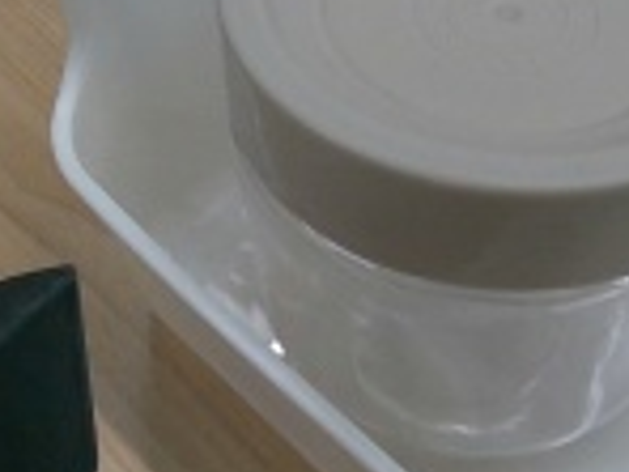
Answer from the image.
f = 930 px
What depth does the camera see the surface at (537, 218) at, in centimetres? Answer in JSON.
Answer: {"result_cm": 10.4}
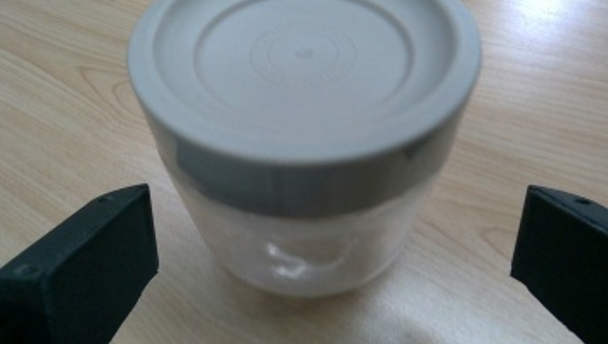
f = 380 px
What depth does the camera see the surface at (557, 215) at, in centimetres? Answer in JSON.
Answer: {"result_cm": 7.7}
